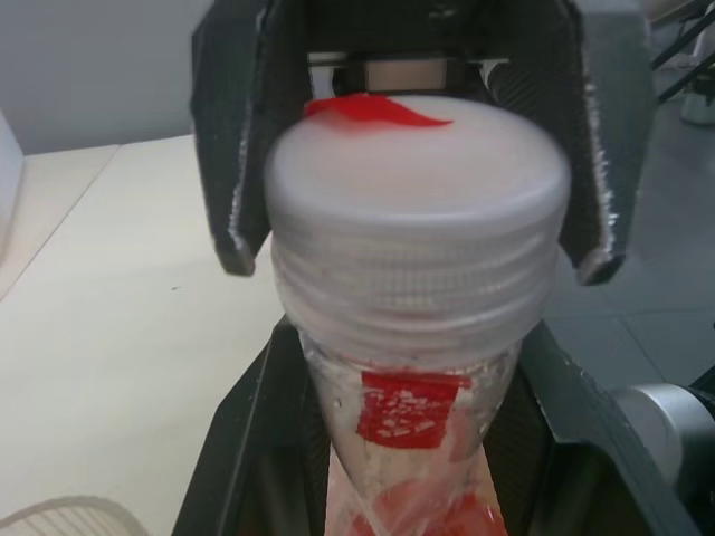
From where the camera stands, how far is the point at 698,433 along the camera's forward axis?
304 millimetres

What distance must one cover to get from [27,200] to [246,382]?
1.831 ft

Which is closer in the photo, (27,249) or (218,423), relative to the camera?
(218,423)

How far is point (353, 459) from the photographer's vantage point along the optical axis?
0.07 metres

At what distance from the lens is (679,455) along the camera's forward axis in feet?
1.01

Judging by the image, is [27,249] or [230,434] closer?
[230,434]

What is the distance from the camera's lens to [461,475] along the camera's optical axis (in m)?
0.07

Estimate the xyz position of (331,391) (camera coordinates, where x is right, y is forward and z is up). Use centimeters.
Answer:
(-0.4, 6.1, -1.7)

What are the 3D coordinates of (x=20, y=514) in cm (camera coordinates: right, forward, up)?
(-10.2, 13.2, -7.5)

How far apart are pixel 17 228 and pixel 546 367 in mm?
525

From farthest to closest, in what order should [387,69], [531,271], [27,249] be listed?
[27,249] > [387,69] > [531,271]

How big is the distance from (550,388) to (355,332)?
29mm

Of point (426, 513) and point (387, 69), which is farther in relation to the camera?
point (387, 69)

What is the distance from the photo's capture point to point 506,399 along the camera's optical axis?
2.58 inches

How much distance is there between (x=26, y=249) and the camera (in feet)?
1.40

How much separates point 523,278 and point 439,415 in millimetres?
21

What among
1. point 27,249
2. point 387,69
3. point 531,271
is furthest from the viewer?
point 27,249

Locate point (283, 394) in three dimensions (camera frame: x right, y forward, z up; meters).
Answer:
(-0.010, 0.061, -0.018)

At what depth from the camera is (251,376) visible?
0.07 meters

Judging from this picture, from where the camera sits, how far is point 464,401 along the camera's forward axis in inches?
2.27

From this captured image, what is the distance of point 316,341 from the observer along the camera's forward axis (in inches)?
2.28
